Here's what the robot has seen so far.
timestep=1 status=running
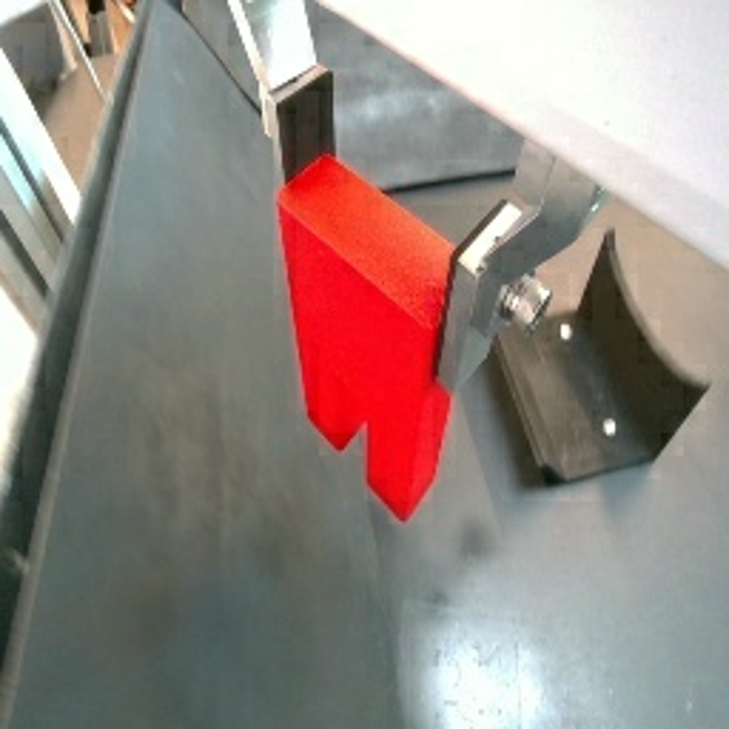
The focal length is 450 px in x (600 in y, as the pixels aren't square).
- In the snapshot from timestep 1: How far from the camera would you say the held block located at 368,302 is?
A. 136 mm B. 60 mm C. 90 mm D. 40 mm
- A
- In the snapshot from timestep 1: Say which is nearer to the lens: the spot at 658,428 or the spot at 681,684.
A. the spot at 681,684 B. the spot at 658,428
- A
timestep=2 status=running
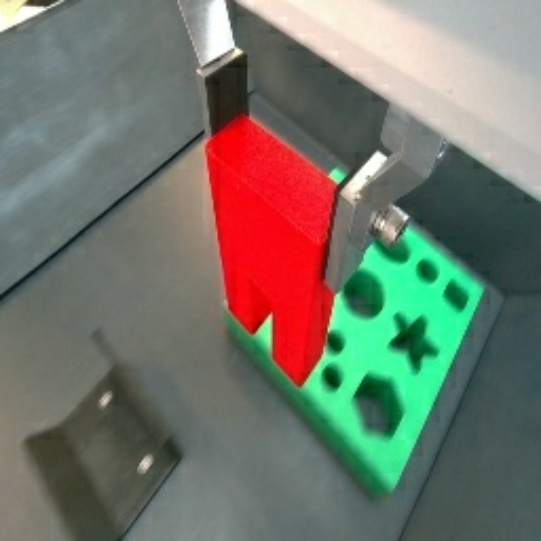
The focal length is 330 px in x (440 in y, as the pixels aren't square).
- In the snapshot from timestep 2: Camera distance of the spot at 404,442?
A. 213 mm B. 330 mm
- B
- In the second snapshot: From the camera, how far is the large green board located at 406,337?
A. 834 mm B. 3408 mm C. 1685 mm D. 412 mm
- D
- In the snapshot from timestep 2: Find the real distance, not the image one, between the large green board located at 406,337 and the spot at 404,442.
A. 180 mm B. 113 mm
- B
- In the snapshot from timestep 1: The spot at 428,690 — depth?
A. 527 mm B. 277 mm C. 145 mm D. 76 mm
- B
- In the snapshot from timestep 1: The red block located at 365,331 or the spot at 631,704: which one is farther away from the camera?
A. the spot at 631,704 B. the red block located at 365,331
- A
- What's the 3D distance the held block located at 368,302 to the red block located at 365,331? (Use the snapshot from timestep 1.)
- 11 mm.
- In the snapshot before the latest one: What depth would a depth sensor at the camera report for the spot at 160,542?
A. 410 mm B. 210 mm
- B
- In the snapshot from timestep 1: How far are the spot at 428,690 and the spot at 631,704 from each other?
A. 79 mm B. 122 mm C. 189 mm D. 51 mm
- B
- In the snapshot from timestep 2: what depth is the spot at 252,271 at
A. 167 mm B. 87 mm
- A
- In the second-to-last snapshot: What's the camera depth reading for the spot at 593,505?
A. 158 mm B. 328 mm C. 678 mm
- B
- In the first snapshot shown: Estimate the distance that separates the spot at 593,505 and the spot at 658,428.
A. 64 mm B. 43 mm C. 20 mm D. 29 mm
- A
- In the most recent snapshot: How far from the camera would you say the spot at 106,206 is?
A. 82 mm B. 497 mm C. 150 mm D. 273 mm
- B
